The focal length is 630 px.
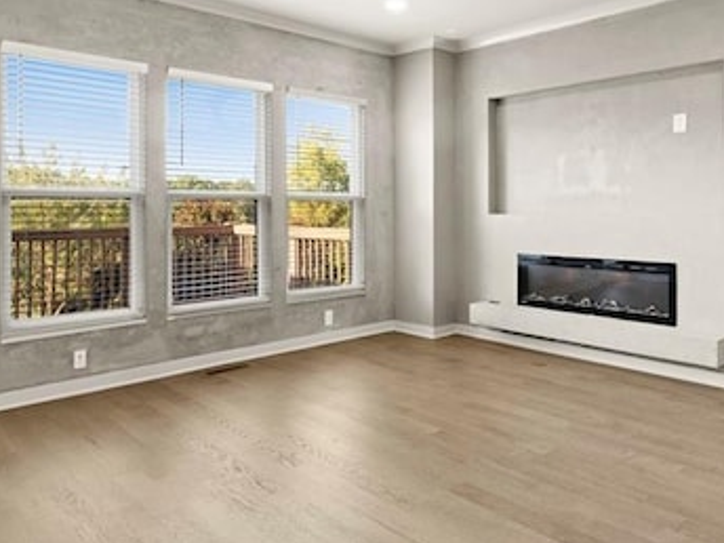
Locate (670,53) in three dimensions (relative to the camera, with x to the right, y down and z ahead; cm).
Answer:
(219, -156, 441)

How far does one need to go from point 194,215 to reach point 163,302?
0.70m

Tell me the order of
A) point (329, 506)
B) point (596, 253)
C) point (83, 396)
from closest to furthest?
point (329, 506)
point (83, 396)
point (596, 253)

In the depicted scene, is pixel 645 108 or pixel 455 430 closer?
pixel 455 430

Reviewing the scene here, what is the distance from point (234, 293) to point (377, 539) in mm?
3024

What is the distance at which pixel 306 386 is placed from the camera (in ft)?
14.2

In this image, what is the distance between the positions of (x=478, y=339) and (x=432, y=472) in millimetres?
2962

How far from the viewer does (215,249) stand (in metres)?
4.93

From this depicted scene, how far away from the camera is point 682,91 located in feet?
14.7

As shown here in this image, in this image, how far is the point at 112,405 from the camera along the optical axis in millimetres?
3910

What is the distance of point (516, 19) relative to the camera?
506 cm

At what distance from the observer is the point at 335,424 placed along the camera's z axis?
142 inches

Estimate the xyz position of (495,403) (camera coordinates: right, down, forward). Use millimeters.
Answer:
(818, 793, 3996)

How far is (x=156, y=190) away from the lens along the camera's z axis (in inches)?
173

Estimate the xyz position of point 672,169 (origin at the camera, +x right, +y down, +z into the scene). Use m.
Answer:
(2.24, -0.75, 4.56)

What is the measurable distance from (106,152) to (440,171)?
9.74 ft

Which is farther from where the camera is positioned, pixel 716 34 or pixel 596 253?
pixel 596 253

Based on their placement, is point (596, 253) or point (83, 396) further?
point (596, 253)

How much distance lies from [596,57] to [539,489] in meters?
3.44

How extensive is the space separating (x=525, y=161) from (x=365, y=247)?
5.44 feet

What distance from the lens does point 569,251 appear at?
518cm

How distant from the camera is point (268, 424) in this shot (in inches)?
141

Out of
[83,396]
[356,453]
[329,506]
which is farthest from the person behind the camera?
[83,396]
